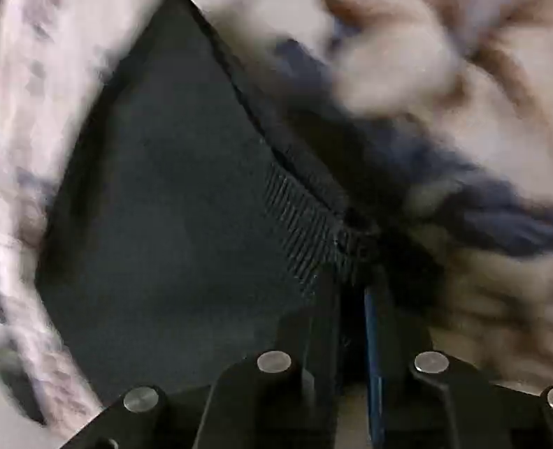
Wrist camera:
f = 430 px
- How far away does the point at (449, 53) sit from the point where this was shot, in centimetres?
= 14.2
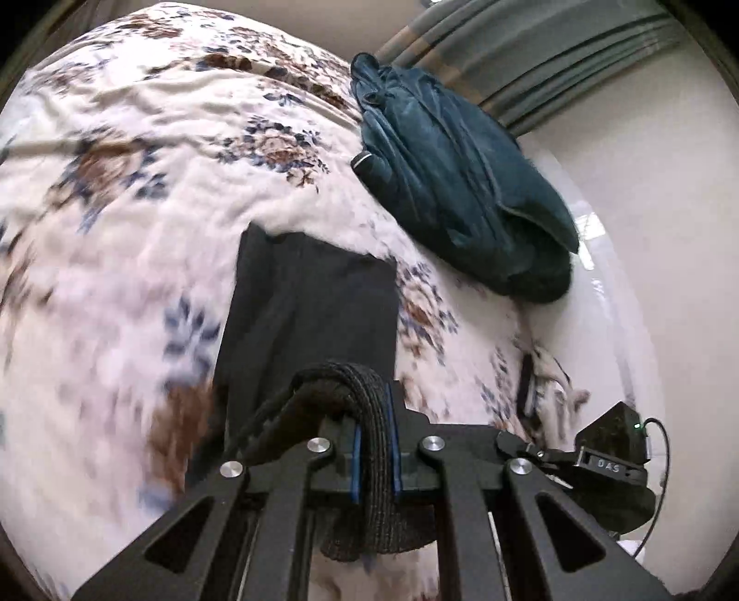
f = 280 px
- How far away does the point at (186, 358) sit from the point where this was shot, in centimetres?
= 23.1
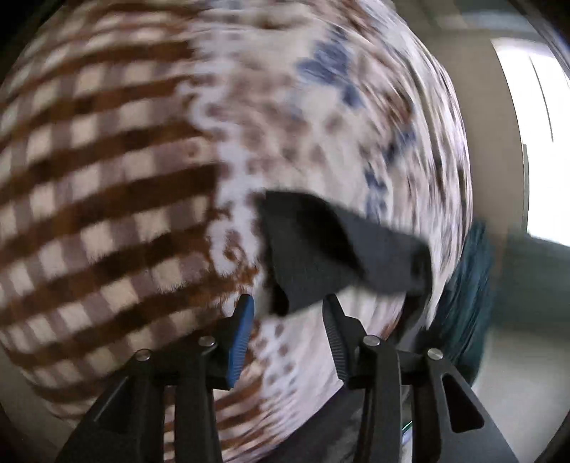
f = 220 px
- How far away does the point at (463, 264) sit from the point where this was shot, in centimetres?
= 72.0
